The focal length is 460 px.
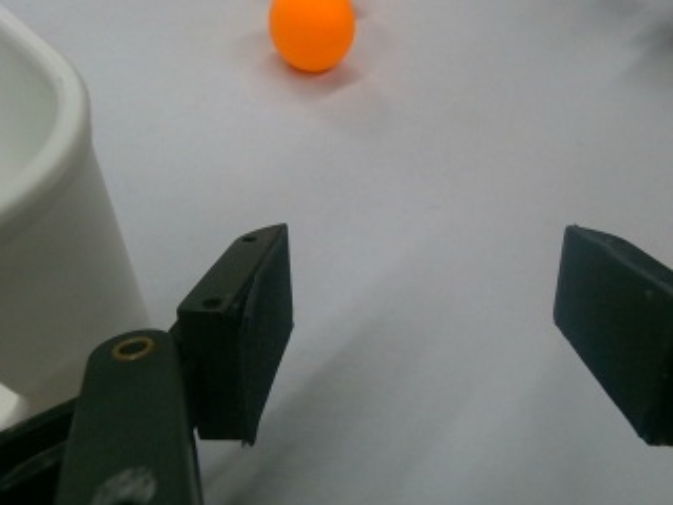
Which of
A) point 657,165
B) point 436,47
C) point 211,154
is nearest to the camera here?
point 211,154

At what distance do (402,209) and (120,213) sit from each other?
0.104m

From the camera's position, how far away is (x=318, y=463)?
127 mm

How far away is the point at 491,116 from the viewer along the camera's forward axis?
0.225 metres

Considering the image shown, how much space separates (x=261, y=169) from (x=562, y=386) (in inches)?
5.42

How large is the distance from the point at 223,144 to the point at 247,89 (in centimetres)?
3.8

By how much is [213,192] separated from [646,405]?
154 millimetres

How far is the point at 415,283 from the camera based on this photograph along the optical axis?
164mm

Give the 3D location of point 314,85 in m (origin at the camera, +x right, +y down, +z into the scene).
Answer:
(-0.010, -0.081, 0.223)

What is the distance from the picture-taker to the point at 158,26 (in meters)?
0.236

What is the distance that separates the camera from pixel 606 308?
81mm

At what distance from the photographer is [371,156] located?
0.651ft

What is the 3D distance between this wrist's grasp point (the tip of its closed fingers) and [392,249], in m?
0.060

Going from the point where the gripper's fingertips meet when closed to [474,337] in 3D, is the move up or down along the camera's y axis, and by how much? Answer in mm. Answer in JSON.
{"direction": "down", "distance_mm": 22}

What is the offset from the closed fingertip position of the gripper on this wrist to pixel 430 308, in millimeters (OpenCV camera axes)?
(13, 12, 46)

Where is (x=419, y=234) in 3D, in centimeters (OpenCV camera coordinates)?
(3.3, -0.7, 17.7)

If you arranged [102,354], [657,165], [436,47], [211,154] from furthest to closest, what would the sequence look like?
1. [436,47]
2. [657,165]
3. [211,154]
4. [102,354]

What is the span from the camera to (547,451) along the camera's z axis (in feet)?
0.435

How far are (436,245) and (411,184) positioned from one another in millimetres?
32

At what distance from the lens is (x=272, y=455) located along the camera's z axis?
0.128m

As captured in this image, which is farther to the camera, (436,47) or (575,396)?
(436,47)

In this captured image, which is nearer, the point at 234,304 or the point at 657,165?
the point at 234,304

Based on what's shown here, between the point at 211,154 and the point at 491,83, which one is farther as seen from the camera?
the point at 491,83

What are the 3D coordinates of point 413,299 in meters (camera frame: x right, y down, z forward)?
(0.027, 0.017, 0.159)

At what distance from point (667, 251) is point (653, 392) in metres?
0.150

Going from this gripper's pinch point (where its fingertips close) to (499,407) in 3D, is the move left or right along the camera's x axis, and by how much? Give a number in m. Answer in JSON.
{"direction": "right", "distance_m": 0.031}

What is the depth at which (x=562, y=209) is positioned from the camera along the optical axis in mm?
193
